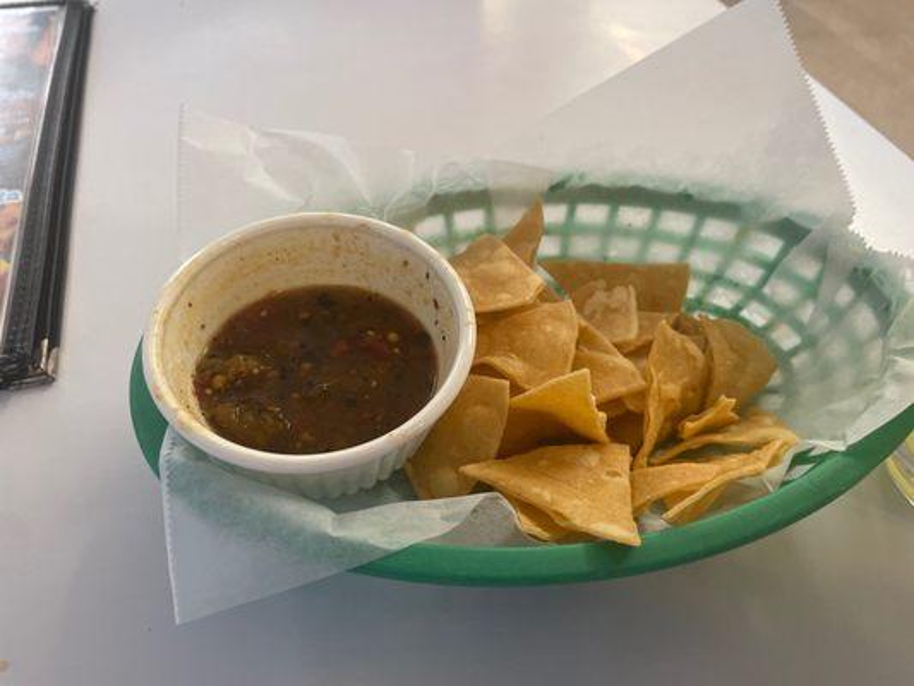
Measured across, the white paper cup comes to 8.8 cm.
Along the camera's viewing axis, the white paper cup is 38.1 cm out.
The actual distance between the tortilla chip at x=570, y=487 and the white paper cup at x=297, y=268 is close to 10.0 cm.
